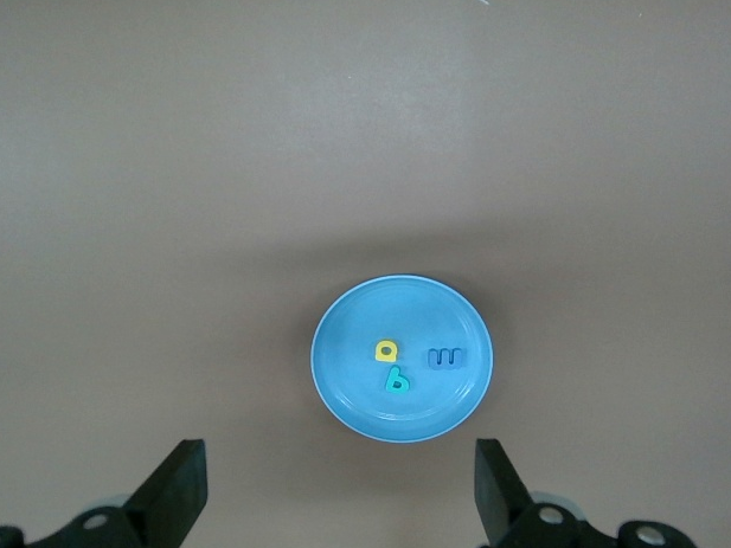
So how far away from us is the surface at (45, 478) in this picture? 580 millimeters
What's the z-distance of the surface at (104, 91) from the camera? 469 millimeters
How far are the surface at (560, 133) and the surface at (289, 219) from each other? 292 millimeters
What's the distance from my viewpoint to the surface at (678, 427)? 529 millimeters
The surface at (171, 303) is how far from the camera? 519 millimeters
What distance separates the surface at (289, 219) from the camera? 491 millimeters
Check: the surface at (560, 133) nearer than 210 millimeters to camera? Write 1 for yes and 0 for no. 0
